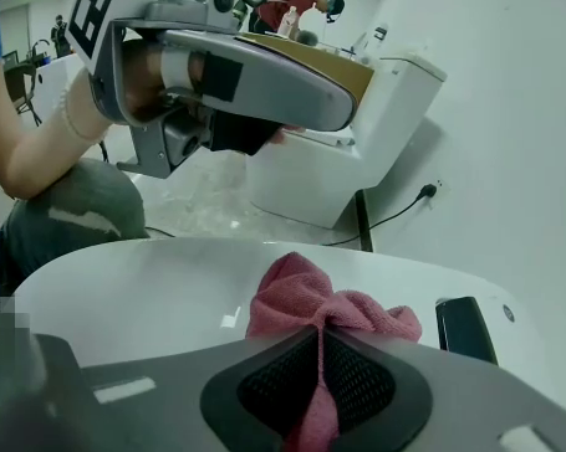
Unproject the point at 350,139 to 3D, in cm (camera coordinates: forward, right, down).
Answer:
(53.7, 20.3, -27.7)

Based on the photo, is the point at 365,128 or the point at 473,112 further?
the point at 365,128

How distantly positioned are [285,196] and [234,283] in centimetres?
62.8

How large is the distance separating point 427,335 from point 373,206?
0.762m

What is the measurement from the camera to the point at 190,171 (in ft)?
3.132

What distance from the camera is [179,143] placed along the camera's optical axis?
12.3 centimetres

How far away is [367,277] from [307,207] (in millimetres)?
638

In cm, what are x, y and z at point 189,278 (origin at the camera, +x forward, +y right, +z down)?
(14.8, -7.7, 4.2)

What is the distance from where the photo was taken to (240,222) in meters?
0.810

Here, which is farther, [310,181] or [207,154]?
[207,154]

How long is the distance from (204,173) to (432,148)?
3.321ft

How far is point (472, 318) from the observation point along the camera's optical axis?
0.101 metres

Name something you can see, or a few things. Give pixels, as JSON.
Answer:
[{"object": "crumpled pink microfibre cloth", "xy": [304, 299]}, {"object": "glossy white oval toilet lid", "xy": [136, 287]}]

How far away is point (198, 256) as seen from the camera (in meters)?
0.162

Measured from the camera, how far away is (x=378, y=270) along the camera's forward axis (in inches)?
6.07

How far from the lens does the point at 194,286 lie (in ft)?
0.472

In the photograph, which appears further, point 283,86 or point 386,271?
point 386,271

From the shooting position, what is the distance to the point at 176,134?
0.118 meters
